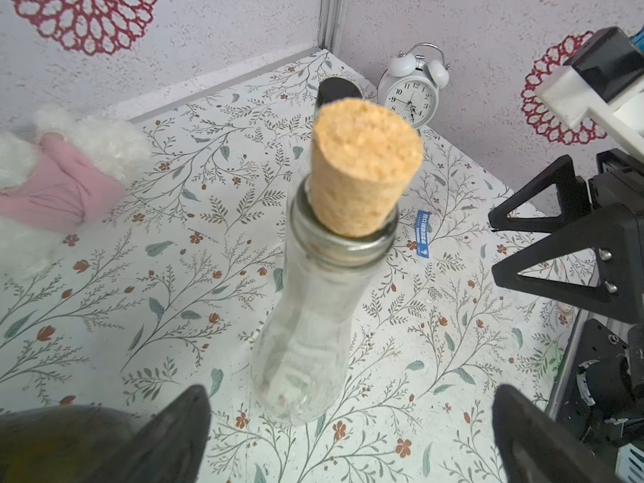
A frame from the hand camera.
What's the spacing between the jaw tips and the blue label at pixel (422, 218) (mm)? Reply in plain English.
From the end effector fingertips to the blue label at pixel (422, 218) it is 409 mm.
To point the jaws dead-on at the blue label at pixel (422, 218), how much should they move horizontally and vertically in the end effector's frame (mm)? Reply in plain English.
In the tool frame, pointing the fingers straight at the blue label at pixel (422, 218) calls for a shift of 107 mm right and 116 mm down.
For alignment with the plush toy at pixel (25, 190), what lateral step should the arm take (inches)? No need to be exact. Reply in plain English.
To line the gripper up with the plush toy at pixel (25, 190), it needs to move 12 in left.
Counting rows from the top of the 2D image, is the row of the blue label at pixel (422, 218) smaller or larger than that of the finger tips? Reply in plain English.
The row number is smaller for the blue label at pixel (422, 218).
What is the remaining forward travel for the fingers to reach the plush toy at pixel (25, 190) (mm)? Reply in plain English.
The approach-axis offset between the TCP and the plush toy at pixel (25, 190) is 200 mm.
